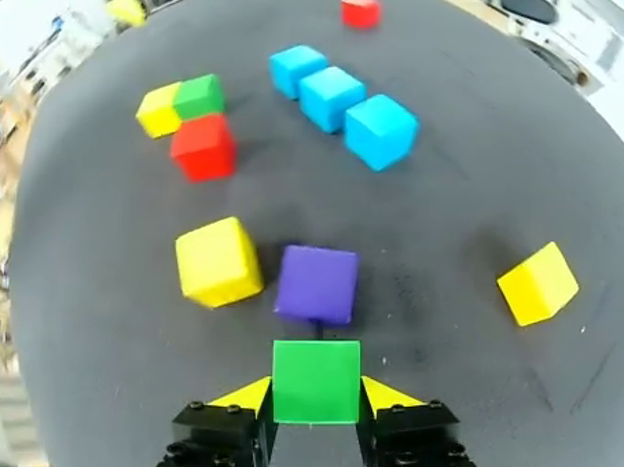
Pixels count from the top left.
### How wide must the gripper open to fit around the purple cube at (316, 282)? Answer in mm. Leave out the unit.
30

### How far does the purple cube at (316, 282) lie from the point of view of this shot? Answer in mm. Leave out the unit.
115

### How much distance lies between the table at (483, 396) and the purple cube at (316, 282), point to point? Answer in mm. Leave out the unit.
106

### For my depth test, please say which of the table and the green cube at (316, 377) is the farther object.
table

